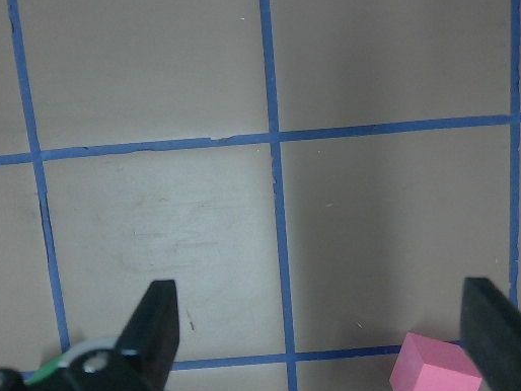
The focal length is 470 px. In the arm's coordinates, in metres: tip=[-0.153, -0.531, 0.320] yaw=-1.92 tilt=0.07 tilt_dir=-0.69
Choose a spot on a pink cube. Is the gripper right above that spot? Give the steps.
Pink cube: at (435, 380)
Spot straight below the gripper: (296, 168)
Gap right in the image ≈ 0.126 m
Gap up in the image ≈ -0.198 m
Image right, in the arm's axes = (cos(yaw), sin(yaw)) = (cos(-1.92), sin(-1.92)) = (-0.342, -0.940)
Image up, in the arm's axes = (-sin(yaw), cos(yaw)) = (0.940, -0.342)
Move = gap right · image right + gap up · image up = 0.126 · (-0.342, -0.940) + (-0.198) · (0.940, -0.342) = (-0.229, -0.051) m
Goal = tip + move = (-0.153, -0.531) + (-0.229, -0.051) = (-0.382, -0.582) m
Length of the move = √((-0.229)² + (-0.051)²) = 0.235 m
Lined up (within 0.02 m)? 0.235 ≥ 0.02, so no
